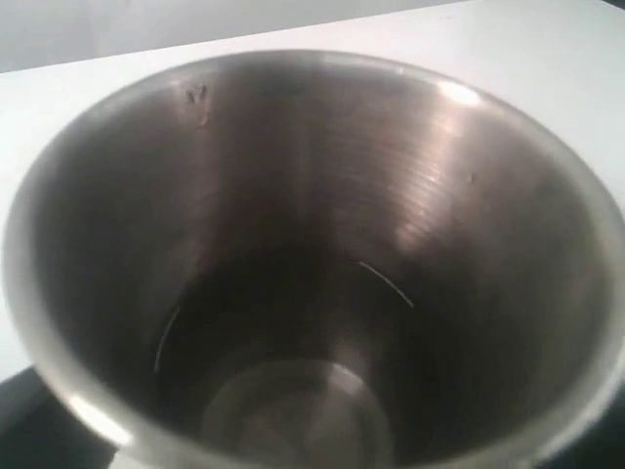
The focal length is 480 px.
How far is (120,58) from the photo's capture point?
372mm

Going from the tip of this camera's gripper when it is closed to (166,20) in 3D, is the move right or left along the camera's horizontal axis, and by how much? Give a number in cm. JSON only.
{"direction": "left", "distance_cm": 11.8}

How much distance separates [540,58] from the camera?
41.7 centimetres

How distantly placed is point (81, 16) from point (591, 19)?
0.480 metres

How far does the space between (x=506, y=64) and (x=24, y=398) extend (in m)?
0.415

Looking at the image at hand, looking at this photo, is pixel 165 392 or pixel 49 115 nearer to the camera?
pixel 165 392

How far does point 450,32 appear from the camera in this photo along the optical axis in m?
0.449

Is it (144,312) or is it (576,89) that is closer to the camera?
(144,312)

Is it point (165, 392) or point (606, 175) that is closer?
point (165, 392)

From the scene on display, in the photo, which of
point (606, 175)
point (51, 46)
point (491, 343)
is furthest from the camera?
point (51, 46)

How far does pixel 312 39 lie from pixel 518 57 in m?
0.177

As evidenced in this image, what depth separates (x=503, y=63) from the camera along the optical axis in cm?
40.4

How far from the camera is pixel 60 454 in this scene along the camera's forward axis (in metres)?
0.078

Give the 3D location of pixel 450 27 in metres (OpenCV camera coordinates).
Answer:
(0.132, -0.175, 0.457)

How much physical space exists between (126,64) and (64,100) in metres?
0.062

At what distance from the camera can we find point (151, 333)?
0.373 feet

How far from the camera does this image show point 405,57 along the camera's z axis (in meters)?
0.402

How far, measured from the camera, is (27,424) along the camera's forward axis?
70 millimetres

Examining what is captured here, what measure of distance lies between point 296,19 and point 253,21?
0.042m

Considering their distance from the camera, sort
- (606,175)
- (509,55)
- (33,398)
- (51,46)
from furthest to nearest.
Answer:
(509,55) → (51,46) → (606,175) → (33,398)

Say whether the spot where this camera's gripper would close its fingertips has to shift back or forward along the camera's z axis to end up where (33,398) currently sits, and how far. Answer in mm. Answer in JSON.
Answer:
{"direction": "back", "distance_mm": 42}

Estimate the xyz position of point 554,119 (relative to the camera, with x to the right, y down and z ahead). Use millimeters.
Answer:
(170, -65, 339)

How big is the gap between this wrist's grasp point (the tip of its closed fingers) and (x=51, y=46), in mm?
350

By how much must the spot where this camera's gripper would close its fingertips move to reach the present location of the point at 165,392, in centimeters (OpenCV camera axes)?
(-3.8, 1.3, 0.1)

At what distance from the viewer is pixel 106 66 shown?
1.179 feet

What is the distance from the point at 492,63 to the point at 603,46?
0.125m

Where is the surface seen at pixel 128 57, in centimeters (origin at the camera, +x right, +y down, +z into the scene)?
(-14.1, -12.0, 37.4)
